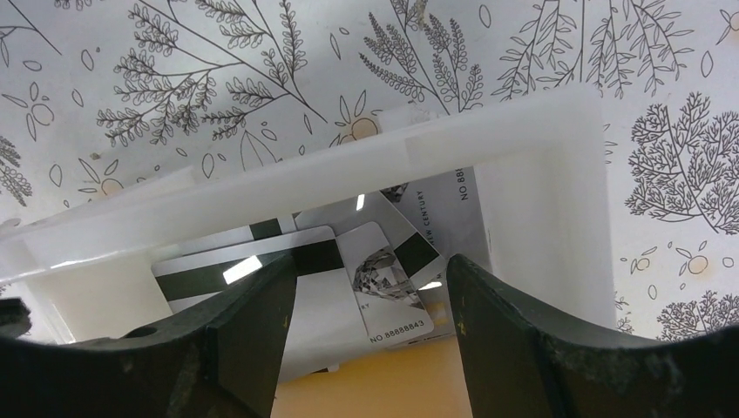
[request] Looking at this photo, what's the depth of pixel (185,134)?
[1] 30 cm [2] 59 cm [3] 15 cm
[reply] 3
[request] Looking at this photo, what's the depth of pixel (501,333)?
[1] 14 cm [2] 9 cm
[reply] 2
[request] Looking at this photo, what's the depth of pixel (145,203)?
[1] 4 cm [2] 8 cm
[reply] 2
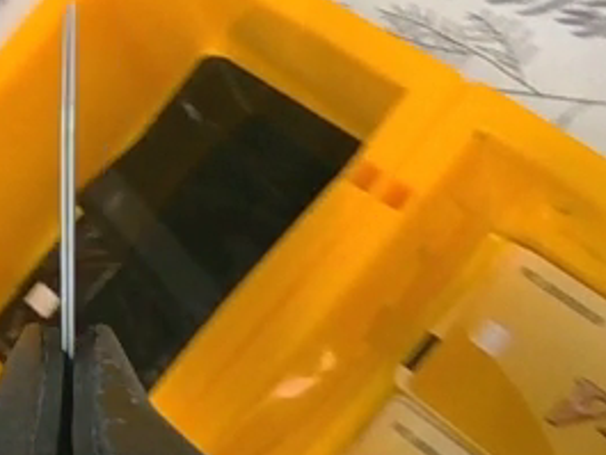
[request] Looking at this photo, what's the depth of pixel (227,232)?
[1] 33 cm [2] 20 cm [3] 12 cm
[reply] 1
[request] Looking at this photo, what's the depth of pixel (76,348)?
[1] 6 cm [2] 18 cm [3] 9 cm [4] 13 cm
[reply] 4
[request] Looking at this photo, what's the depth of pixel (536,120)?
[1] 11 cm [2] 25 cm [3] 16 cm
[reply] 2
